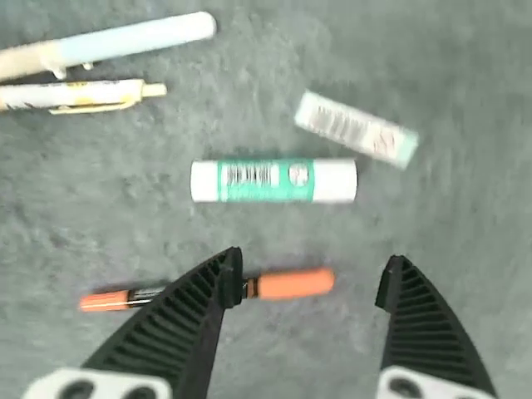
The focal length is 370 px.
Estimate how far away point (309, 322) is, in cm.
22.6
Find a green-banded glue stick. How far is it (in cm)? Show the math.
Position in the image: (274, 182)
Endpoints: (190, 180), (356, 181)
Size in pixels = √((356 − 190)² + (181 − 180)²) = 166 px
Physical size ≈ 8.3 cm
Depth = focal length × physical size ÷ size in pixels = 370 × 8.3 ÷ 166 = 18.5 cm
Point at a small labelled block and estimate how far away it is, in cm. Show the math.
Position in the image: (357, 128)
Endpoints: (298, 107), (413, 152)
Size in pixels = √((413 − 298)² + (152 − 107)²) = 123 px
Physical size ≈ 6.1 cm
Depth = focal length × physical size ÷ size in pixels = 370 × 6.1 ÷ 123 = 18.3 cm
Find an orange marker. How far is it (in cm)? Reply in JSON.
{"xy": [266, 285], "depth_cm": 20.5}
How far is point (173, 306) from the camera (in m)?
0.100
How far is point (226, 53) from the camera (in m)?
0.186
